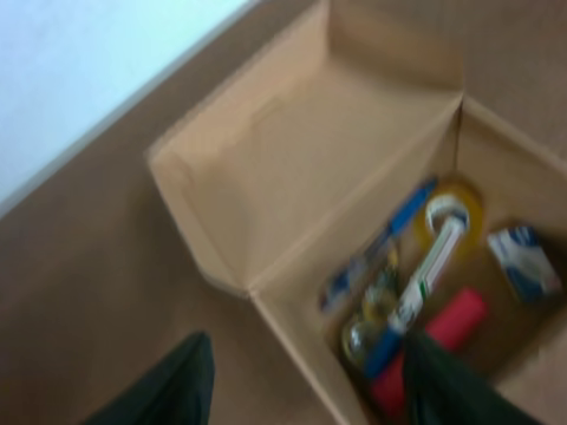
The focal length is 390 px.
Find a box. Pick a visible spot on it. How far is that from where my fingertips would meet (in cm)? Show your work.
Where the fingertips would meet: at (308, 349), depth ≈ 9.5 cm
Box: at (341, 118), depth ≈ 28.6 cm
Forward = object depth - fingertip depth = 28.6 - 9.5 = 19.1 cm
Right of the fingertips ≈ 2.3 cm
Down from the fingertips ≈ -10.4 cm
Total distance = √(forward² + right² + down²) = √(19.1² + 2.3² + (-10.4)²) = 21.9 cm
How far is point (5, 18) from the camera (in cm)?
37.5
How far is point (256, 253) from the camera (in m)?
0.26
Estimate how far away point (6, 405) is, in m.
0.39
